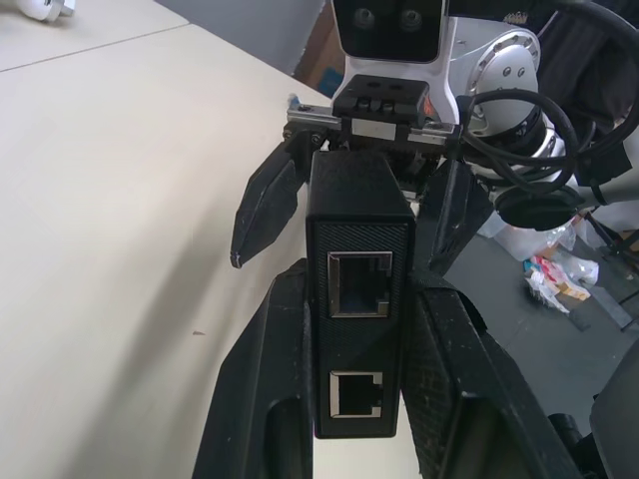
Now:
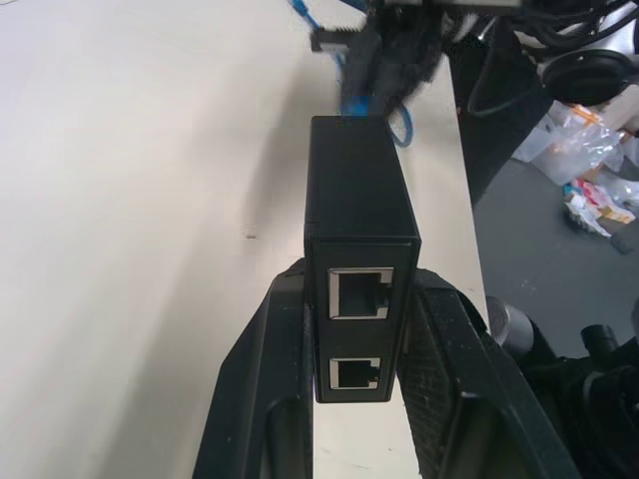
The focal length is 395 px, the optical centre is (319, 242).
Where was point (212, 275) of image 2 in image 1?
[162, 388]
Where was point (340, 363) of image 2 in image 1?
on the gripper
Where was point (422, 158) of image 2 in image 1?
hidden
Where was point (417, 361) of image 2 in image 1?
on the gripper
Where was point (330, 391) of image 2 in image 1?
on the gripper
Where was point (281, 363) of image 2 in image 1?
on the gripper
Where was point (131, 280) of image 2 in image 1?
[71, 398]
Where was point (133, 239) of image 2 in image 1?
[80, 348]
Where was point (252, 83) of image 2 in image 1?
[223, 173]
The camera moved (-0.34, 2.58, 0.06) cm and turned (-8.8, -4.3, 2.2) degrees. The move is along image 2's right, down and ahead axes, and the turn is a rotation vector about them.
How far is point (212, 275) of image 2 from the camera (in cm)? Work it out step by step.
Same point in image 1: (162, 388)
Lens distortion: small
With the camera's turn undone = (162, 388) rotated by (8.8, 4.3, -2.2) degrees = (206, 324)
Parallax in y = 324 − 275 = 49 px
Pixels from centre = 324 − 242 = 82 px
Depth = (focal length × move down − pixels from centre × move ahead) ÷ parallax = (395 × 2.58 − 82 × 0.06) ÷ 49 = (1019.1 − 4.92) ÷ 49 = 1014.18 ÷ 49 = 20.7 cm
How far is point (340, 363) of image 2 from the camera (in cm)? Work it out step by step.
Same point in image 1: it moves with the camera, so can't triangulate
Depth ≈ 8.7 cm
